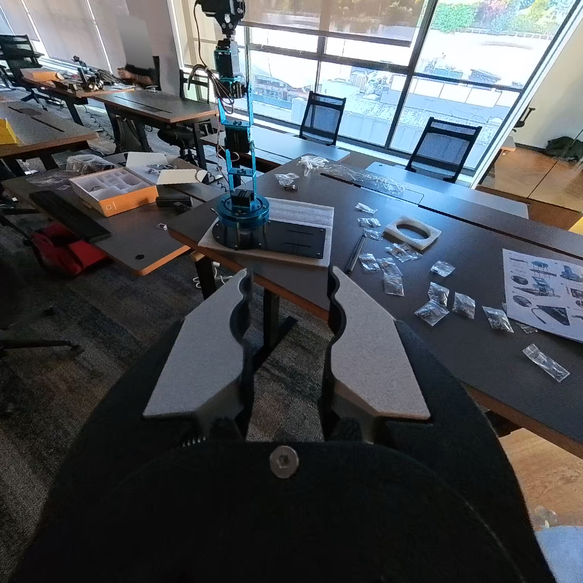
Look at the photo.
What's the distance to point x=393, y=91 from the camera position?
3.10m

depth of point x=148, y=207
1.32m

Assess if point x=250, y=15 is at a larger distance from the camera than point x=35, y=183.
yep

